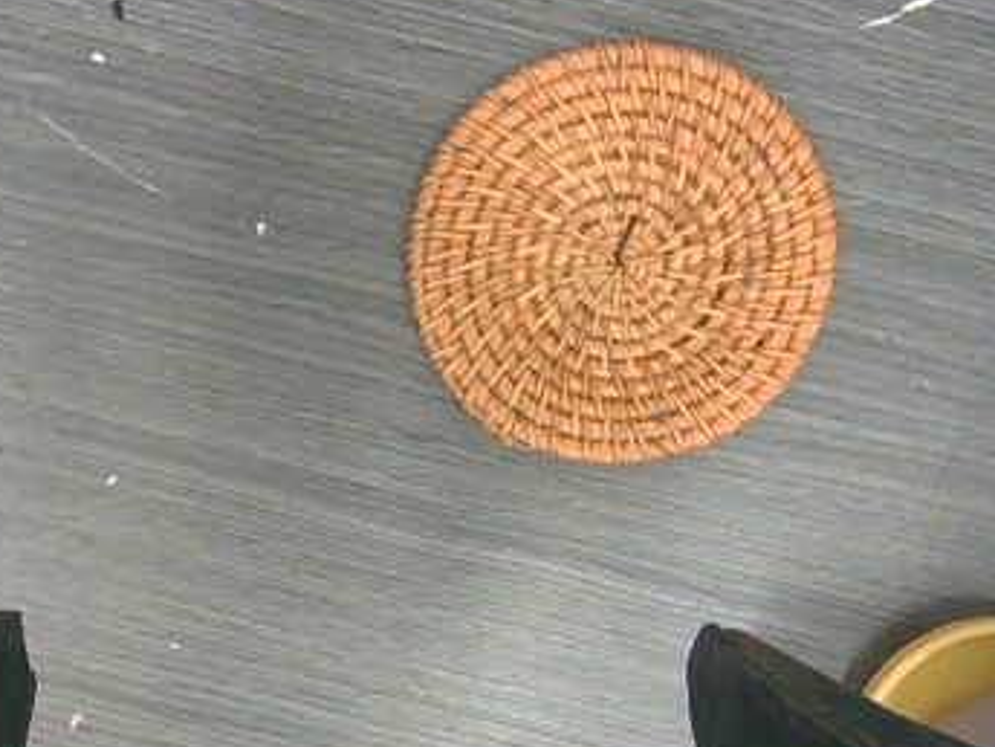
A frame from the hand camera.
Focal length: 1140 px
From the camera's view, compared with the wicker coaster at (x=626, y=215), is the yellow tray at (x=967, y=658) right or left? right
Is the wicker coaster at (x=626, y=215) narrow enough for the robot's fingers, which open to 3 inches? nope
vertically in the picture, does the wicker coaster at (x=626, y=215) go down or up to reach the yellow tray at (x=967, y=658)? down
